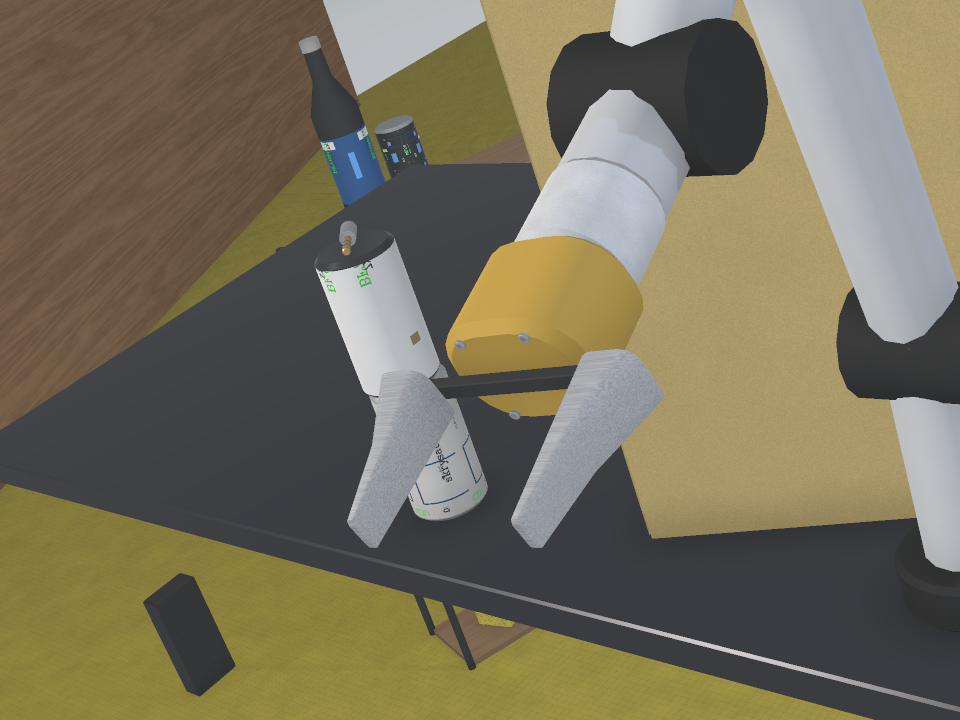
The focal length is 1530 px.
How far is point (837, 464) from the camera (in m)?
1.064
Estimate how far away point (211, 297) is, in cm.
196.0
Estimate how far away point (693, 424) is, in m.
1.085
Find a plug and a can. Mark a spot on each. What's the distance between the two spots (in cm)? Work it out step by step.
Plug: pixel (347, 236), depth ≈ 118.7 cm
Can: pixel (376, 309), depth ≈ 118.0 cm
Offset in the image plane ≈ 6.1 cm
Depth offset = 118.7 - 118.0 = 0.7 cm
Distance = √(offset in the image plane² + depth offset²) = √(6.1² + 0.7²) = 6.1 cm
